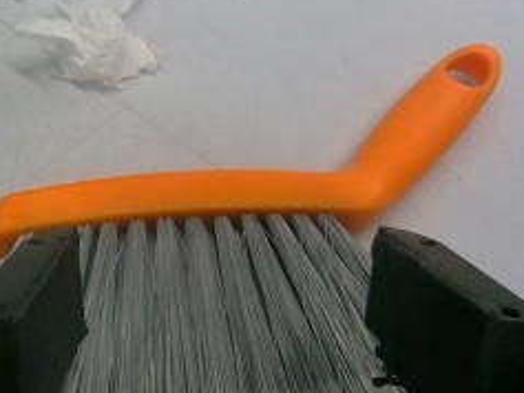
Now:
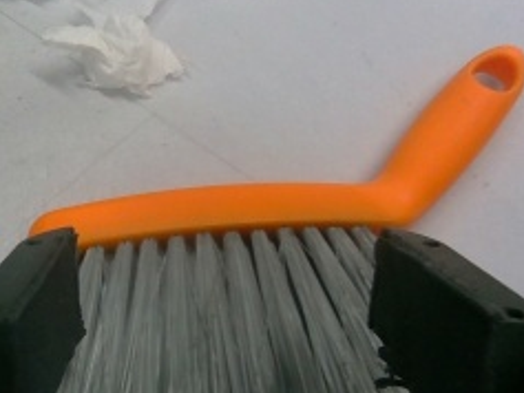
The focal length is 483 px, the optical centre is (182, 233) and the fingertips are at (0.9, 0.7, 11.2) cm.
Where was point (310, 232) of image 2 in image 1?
[275, 219]
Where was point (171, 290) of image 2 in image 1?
[129, 272]
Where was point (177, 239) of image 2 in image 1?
[138, 223]
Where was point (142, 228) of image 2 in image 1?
[106, 212]
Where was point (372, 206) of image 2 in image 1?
[340, 195]
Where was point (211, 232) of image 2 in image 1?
[173, 217]
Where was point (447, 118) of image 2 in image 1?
[418, 111]
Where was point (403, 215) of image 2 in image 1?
[371, 204]
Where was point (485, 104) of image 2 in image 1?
[457, 100]
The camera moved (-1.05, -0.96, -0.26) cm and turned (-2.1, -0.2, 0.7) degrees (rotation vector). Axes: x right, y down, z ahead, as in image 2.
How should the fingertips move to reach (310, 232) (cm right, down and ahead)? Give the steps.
Same point in image 1: (275, 219)
Lens distortion: small
Without the rotation = (275, 219) rotated by (2.1, 0.2, -0.7) degrees = (277, 200)
Disparity in x = 277 − 310 = -33 px
Pixels from centre = 277 − 182 = 95 px
Depth = (focal length × move right − pixels from centre × move ahead) ÷ disparity = (483 × (-1.05) − 95 × (-0.26)) ÷ (-33) = (-507.15 − (-24.7)) ÷ (-33) = -482.45 ÷ (-33) = 14.6 cm
Right of the camera = (x − centre x) × depth ÷ focal length = (310 − 182) × 14.6 ÷ 483 = 3.9 cm
Down from the camera = (y − centre y) × depth ÷ focal length = (232 − 233) × 14.6 ÷ 483 = 0.0 cm
Offset = (right, down, depth) − fingertips = (3.9, 0.0, 14.6) − (0.9, 0.7, 11.2) = (3.0, -0.7, 3.4) cm
Between the fingers? no
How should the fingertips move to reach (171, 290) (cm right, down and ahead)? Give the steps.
Same point in image 1: (129, 272)
Lens distortion: small
Without the rotation = (129, 272) rotated by (2.1, 0.2, -0.7) degrees = (131, 255)
Disparity in x = 131 − 171 = -40 px
Pixels from centre = 131 − 182 = -51 px
Depth = (focal length × move right − pixels from centre × move ahead) ÷ disparity = (483 × (-1.05) − (-51) × (-0.26)) ÷ (-40) = (-507.15 − 13.26) ÷ (-40) = -520.41 ÷ (-40) = 13.0 cm
Right of the camera = (x − centre x) × depth ÷ focal length = (171 − 182) × 13.0 ÷ 483 = -0.3 cm
Down from the camera = (y − centre y) × depth ÷ focal length = (290 − 233) × 13.0 ÷ 483 = 1.5 cm
Offset = (right, down, depth) − fingertips = (-0.3, 1.5, 13.0) − (0.9, 0.7, 11.2) = (-1.2, 0.8, 1.8) cm
Between the fingers? maybe
